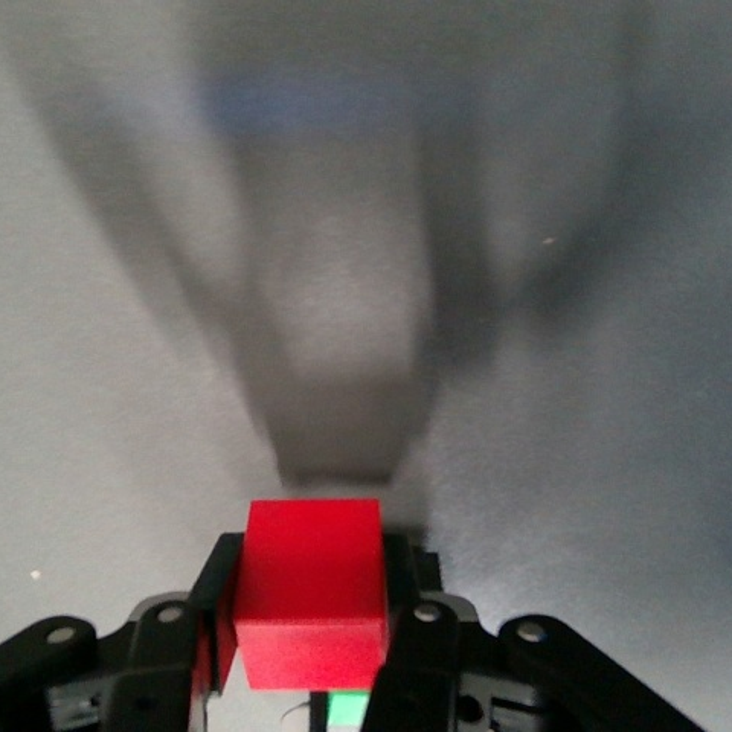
check: width of the red cube < 75 millimetres? Yes
